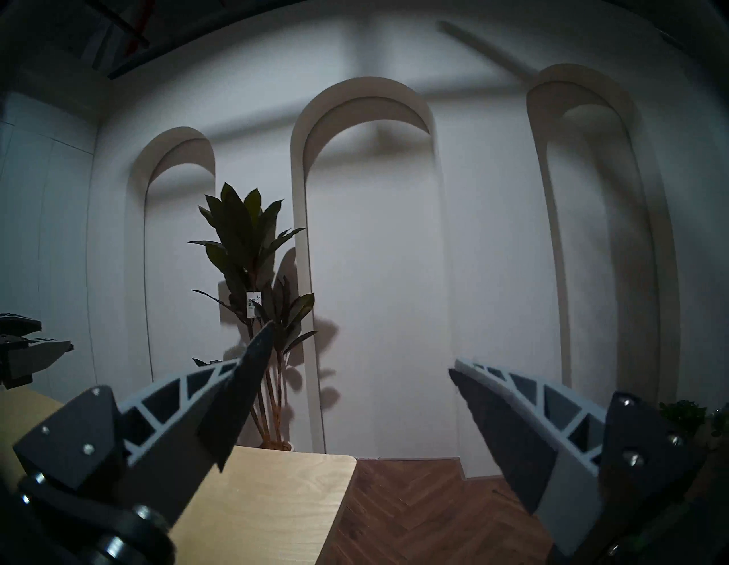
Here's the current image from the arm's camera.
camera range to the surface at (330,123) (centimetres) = 167
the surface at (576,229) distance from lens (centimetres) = 141
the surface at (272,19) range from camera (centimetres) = 157
